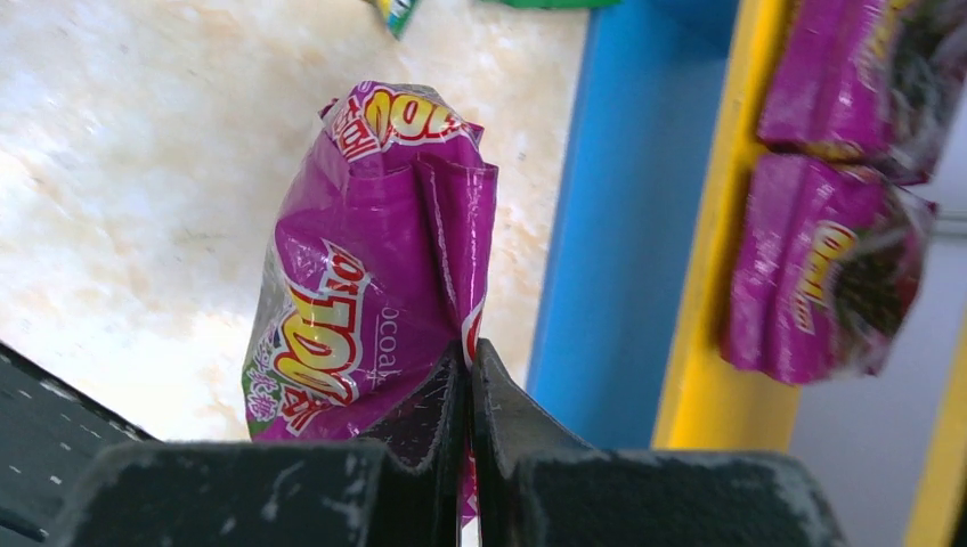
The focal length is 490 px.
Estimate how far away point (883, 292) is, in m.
0.318
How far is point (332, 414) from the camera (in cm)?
13.7
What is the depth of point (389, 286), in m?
0.129
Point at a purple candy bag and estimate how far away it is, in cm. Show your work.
Position in the image: (861, 225)
Edge pixels: (824, 379), (876, 171)
Size in the image = sqrt((876 - 824)^2 + (379 - 171)^2) = 214 px
Physical size ≈ 12.6 cm
Depth = focal length * physical size / size in the image = 490 * 12.6 / 214 = 28.9 cm
